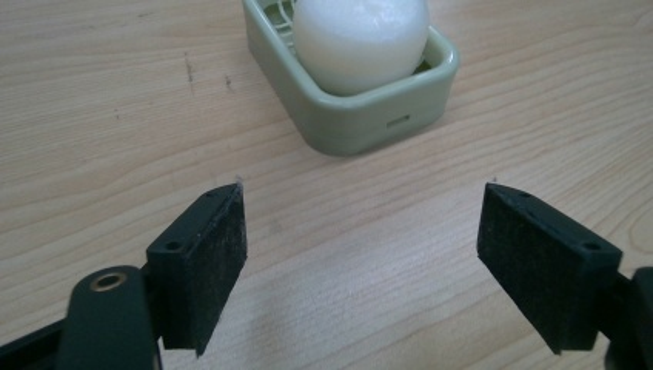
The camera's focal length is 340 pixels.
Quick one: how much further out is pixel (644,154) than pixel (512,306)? about 4.4 cm
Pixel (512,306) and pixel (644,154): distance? about 12.3 cm
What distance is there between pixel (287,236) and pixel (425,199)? about 6.7 cm
